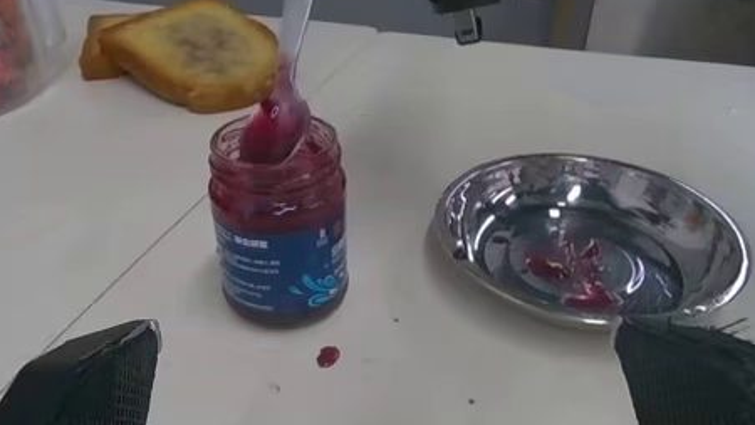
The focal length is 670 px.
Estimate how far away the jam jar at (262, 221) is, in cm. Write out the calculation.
True size ≈ 5.3 cm
Opposite edges: (216, 222), (345, 220)
Size in pixels = √((345 − 216)² + (222 − 220)²) = 129 px
Depth = focal length × true size / size in pixels = 670 × 5.3 / 129 = 27.5 cm
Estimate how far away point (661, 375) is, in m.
0.087
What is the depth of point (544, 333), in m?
0.290
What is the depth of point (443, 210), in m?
0.326
